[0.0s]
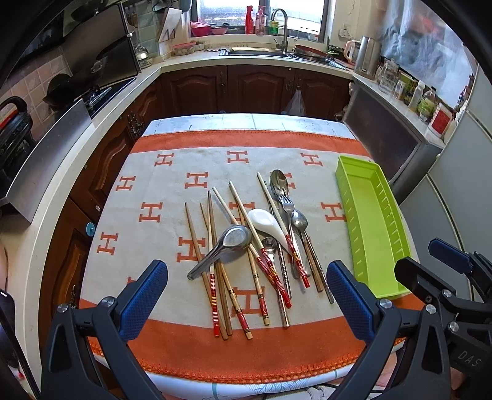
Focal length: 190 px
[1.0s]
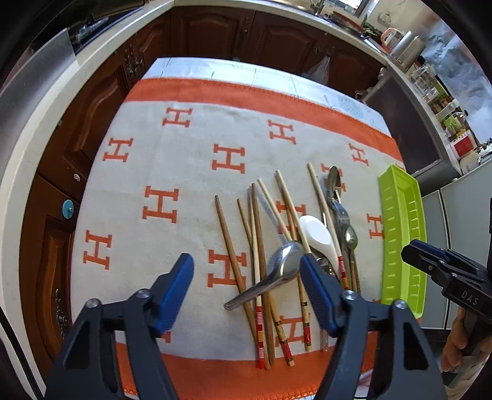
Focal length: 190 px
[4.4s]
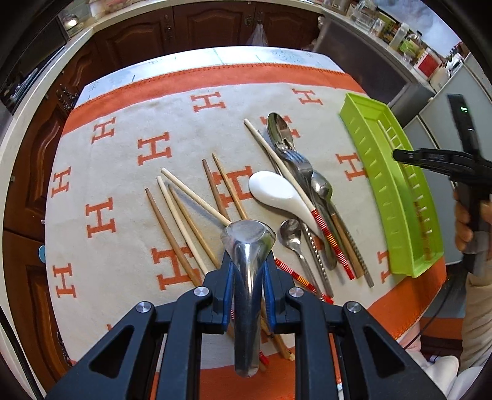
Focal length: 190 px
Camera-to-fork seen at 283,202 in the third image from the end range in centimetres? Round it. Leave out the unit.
32
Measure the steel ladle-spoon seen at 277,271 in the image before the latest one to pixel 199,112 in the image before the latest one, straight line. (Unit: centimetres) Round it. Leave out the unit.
27
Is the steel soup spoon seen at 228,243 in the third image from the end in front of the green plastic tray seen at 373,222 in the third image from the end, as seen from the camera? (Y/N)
Y
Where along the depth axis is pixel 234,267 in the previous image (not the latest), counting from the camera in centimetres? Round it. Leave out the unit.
21
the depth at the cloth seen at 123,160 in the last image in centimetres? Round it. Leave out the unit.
21
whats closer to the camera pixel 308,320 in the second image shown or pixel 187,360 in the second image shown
pixel 187,360 in the second image shown
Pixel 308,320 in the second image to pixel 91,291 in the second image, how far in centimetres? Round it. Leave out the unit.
29
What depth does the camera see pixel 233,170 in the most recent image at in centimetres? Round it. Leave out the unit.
22
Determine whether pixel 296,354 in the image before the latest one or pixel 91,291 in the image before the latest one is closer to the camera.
pixel 91,291 in the image before the latest one
